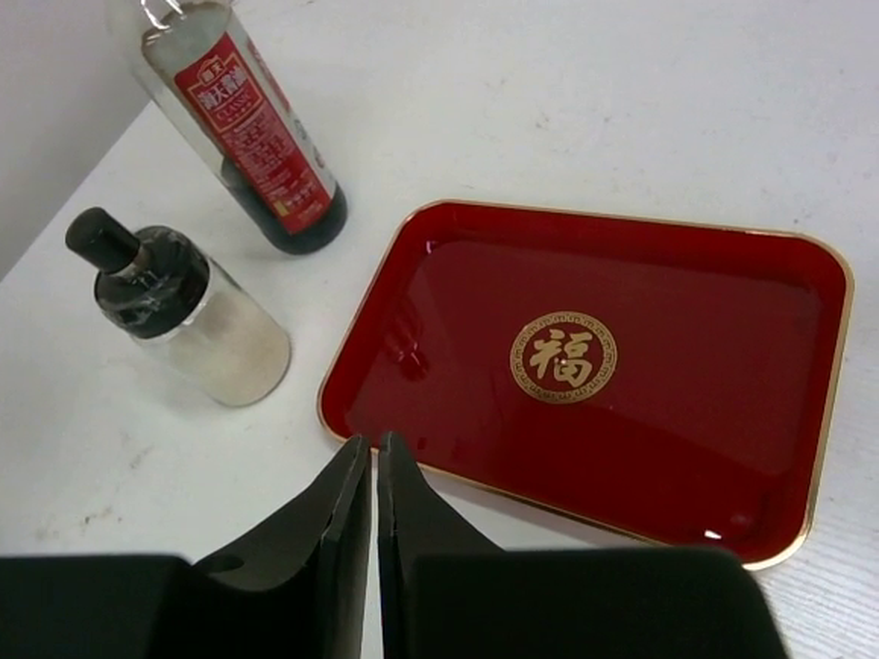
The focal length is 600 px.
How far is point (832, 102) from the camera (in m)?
0.337
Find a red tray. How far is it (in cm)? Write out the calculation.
Position in the image: (697, 381)
Edge pixels: (369, 288), (830, 417)
Size in the image = √((830 - 369)² + (417 - 288)²) = 479 px
Real size ≈ 24.1 cm
Depth = focal length × real size / size in the image = 600 × 24.1 / 479 = 30.2 cm
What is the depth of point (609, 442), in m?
0.291
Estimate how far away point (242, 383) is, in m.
0.361
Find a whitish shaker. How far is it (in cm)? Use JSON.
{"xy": [189, 312], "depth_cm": 30.9}
